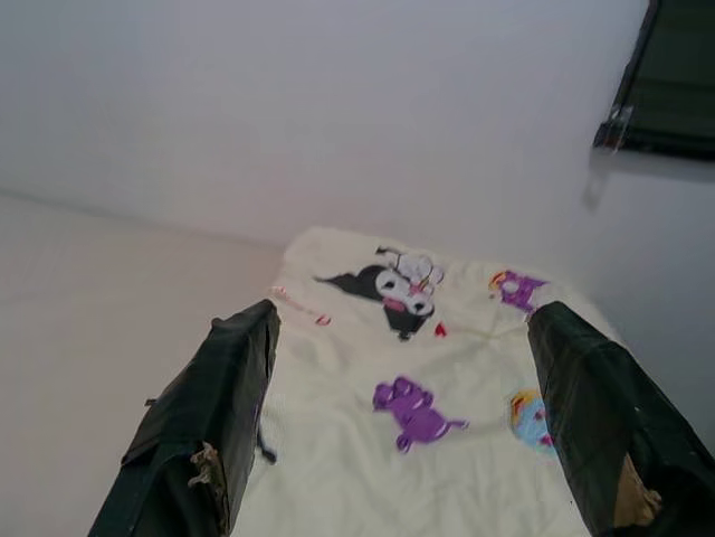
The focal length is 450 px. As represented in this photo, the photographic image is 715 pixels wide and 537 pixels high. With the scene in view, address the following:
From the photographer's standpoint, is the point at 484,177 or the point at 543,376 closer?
the point at 543,376

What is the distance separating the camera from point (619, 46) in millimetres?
770

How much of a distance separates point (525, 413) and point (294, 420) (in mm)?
290

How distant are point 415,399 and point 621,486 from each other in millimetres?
515

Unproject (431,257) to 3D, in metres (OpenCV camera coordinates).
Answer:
(0.149, -0.013, 0.871)

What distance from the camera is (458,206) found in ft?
2.900

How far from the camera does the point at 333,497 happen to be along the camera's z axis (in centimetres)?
43.0

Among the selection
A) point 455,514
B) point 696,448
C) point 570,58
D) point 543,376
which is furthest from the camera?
point 570,58

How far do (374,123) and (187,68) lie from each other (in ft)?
1.253

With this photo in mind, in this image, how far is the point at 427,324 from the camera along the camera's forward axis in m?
0.718

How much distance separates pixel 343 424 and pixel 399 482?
0.290ft

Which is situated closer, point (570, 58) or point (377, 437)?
point (377, 437)

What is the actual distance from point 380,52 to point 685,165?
23.11 inches

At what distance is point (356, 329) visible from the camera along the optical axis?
0.672 m

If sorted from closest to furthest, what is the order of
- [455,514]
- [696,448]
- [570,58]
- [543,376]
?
[696,448], [543,376], [455,514], [570,58]

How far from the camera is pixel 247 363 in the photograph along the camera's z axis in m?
0.080

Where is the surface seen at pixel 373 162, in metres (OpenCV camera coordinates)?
(0.038, -0.198, 0.883)

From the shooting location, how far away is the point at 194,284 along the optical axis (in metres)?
0.818

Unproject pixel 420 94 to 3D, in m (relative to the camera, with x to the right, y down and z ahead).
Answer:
(0.122, -0.312, 0.831)

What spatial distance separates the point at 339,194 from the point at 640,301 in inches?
25.08

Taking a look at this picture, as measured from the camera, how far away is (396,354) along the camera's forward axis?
0.639 m

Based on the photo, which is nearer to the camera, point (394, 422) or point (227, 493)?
point (227, 493)

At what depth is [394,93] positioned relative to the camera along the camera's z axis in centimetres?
83.6
